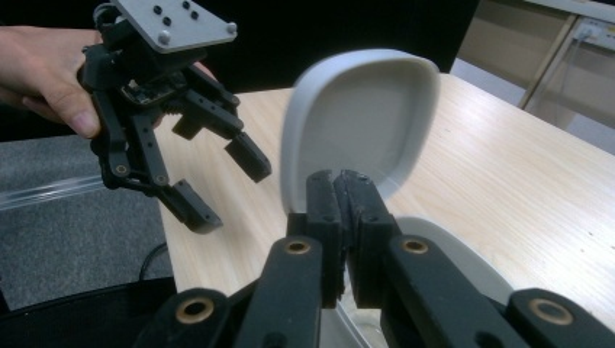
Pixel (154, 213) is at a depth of 43.5in.
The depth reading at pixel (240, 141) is 9.9in.
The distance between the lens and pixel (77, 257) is 37.2in.
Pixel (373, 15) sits 44.7in from the camera.
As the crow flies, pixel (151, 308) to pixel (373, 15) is 45.2in.
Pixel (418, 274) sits 2.4in from the camera.
